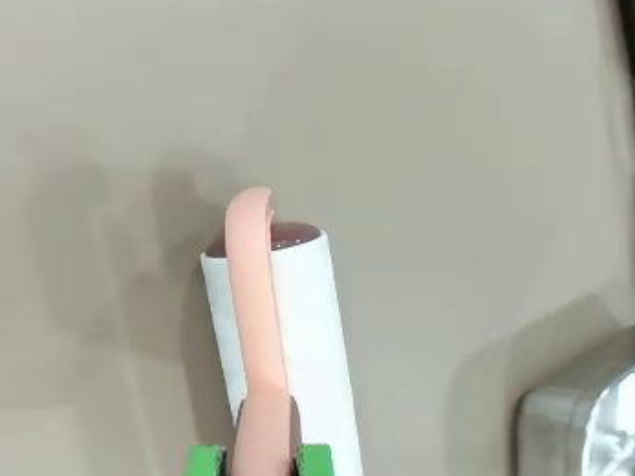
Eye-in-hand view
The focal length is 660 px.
The distance from the camera to the spot at x=160, y=165 is 9.1in.
The distance between the lens and the spot at x=125, y=108 is 8.8in.
The spot at x=81, y=365 lies at roughly 8.3in from the camera.
In camera coordinates, the spot at x=370, y=17 has a depth of 11.7in.
Measured from the camera, the spot at x=515, y=158 is 14.5in away.
Relative to the camera, the spot at x=236, y=119 sits at a depth of 9.9in.
The scene depth at the spot at x=458, y=308 is 13.2in.
